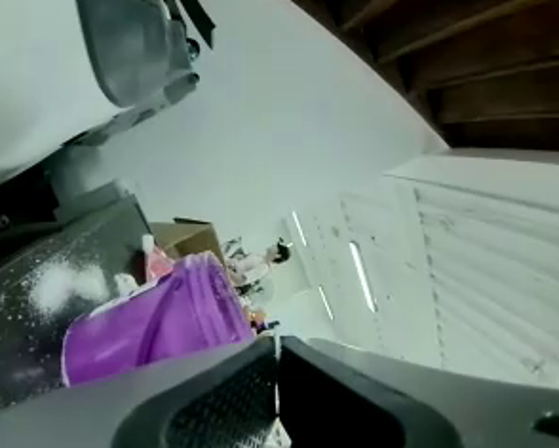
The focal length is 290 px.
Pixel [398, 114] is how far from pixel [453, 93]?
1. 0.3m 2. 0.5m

1

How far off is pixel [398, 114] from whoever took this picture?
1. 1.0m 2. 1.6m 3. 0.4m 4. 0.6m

2

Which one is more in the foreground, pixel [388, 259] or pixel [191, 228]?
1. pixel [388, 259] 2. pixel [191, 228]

2

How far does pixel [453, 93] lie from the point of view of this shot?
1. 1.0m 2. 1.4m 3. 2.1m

2

